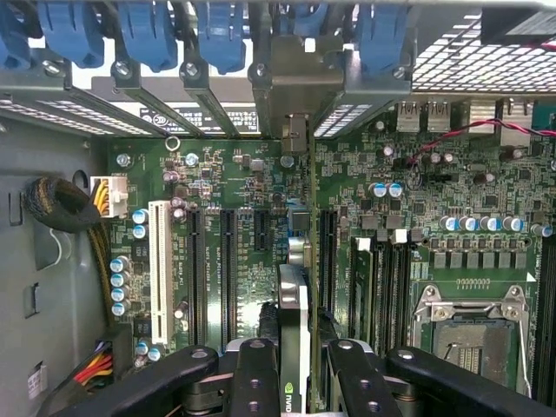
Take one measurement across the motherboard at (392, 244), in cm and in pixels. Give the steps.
Physical size ≈ 26.3 cm
Edge pixels: (129, 216), (541, 260)
Apparent size = √((541 − 129)² + (260 − 216)²) = 414 px
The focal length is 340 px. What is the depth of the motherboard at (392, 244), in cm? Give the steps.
Distance from the camera = focal length × physical size ÷ apparent size = 340 × 26.3 ÷ 414 = 21.6 cm
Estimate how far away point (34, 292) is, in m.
0.16
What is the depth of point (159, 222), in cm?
20.1
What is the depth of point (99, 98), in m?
0.12
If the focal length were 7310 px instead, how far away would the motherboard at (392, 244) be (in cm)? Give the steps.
Distance from the camera = focal length × physical size ÷ apparent size = 7310 × 26.3 ÷ 414 = 464.4 cm
